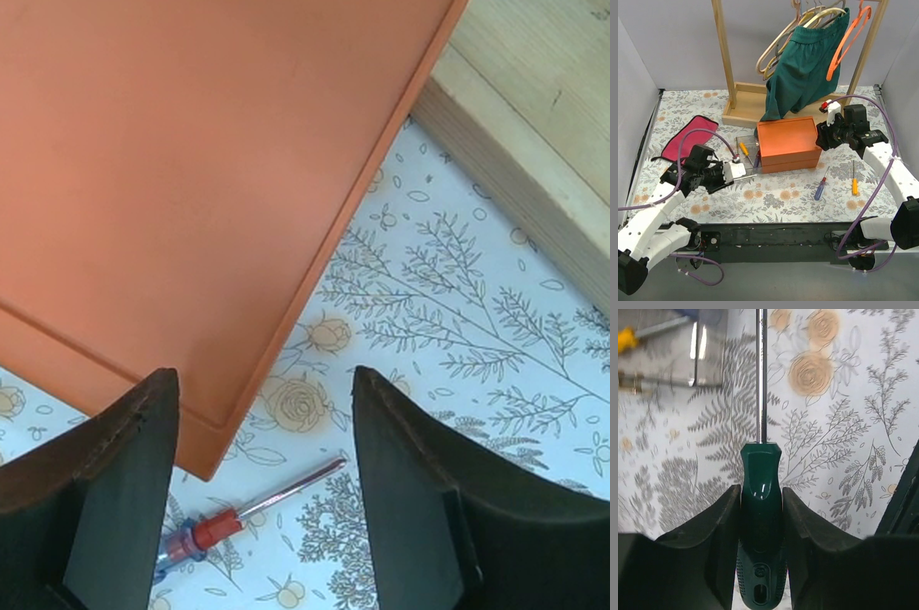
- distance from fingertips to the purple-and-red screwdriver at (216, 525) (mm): 173
